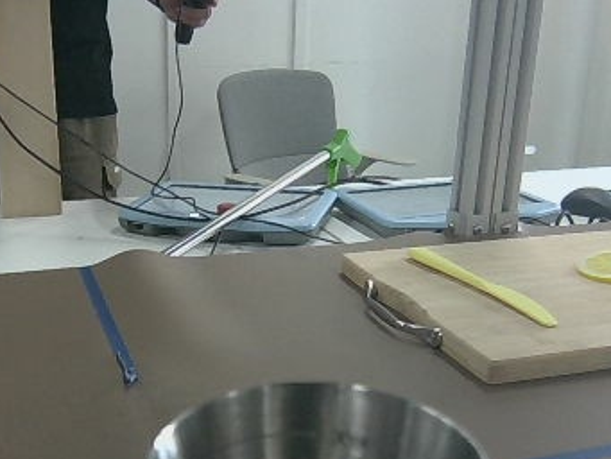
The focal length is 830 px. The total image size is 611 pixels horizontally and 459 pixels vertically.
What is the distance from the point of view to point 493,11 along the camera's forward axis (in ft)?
2.549

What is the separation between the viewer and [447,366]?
21.75 inches

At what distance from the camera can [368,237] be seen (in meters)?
1.211

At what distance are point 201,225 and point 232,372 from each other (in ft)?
2.099

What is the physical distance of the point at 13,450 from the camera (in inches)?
16.92

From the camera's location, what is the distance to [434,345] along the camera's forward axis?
1.894 feet

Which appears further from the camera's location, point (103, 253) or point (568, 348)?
point (103, 253)

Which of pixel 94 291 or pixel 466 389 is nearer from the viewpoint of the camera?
pixel 466 389

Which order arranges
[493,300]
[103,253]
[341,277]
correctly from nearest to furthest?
[493,300], [341,277], [103,253]

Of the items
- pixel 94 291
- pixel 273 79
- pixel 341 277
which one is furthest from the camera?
pixel 273 79

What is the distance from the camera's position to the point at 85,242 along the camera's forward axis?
115.9cm

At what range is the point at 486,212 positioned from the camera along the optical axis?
32.69 inches

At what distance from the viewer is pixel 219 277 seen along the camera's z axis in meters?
0.716

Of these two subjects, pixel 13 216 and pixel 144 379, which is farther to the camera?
pixel 13 216

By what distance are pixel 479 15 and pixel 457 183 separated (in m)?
0.156

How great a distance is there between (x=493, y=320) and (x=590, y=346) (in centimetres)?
6.8

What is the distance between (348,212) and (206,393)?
823 mm

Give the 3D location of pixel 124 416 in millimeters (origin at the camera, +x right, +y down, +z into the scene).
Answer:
(-105, 109, 472)

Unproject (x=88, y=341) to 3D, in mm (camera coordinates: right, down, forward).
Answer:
(-152, 78, 572)

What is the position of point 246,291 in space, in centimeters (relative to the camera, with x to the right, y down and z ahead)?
(-4.9, 5.1, 68.3)

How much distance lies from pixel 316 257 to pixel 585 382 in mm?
300

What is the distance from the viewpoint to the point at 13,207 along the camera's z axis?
1268 millimetres

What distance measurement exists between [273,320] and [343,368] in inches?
3.79
